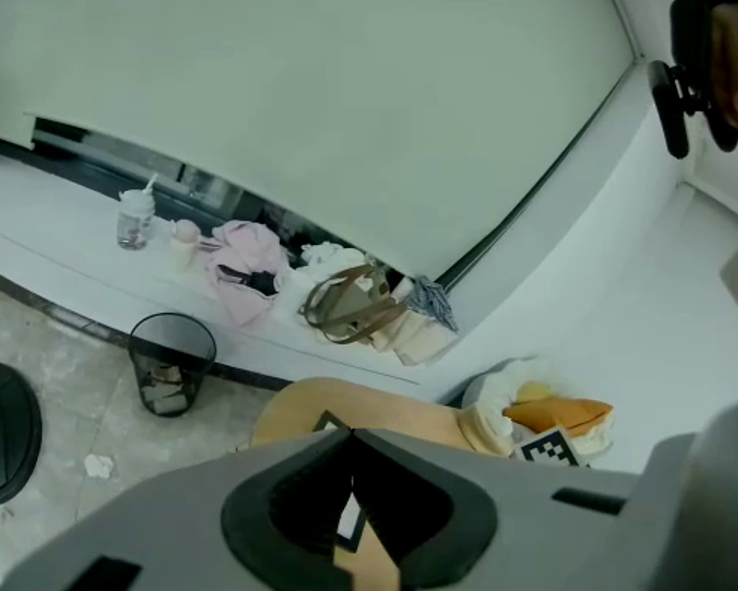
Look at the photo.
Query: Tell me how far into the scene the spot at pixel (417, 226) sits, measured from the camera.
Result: The depth is 86.4 cm.
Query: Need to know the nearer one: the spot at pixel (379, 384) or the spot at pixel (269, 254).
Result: Pretty sure it's the spot at pixel (269, 254).
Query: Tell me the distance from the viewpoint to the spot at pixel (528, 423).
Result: 86.3 cm, roughly.
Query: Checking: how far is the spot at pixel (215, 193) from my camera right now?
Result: I'd estimate 85.0 cm.
